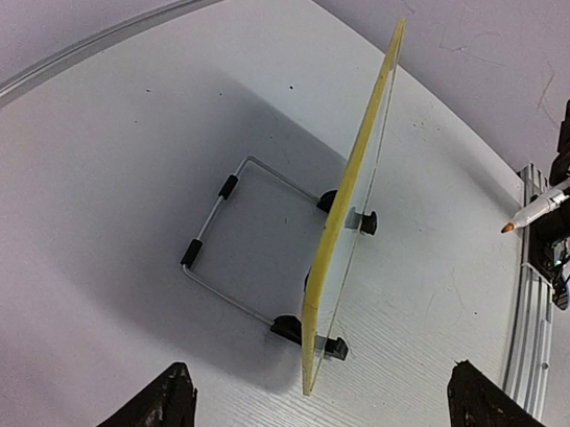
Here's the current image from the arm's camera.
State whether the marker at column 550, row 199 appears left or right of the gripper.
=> From what I can see, right.
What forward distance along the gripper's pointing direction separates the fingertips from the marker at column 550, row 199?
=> The marker at column 550, row 199 is 8.6 centimeters ahead.
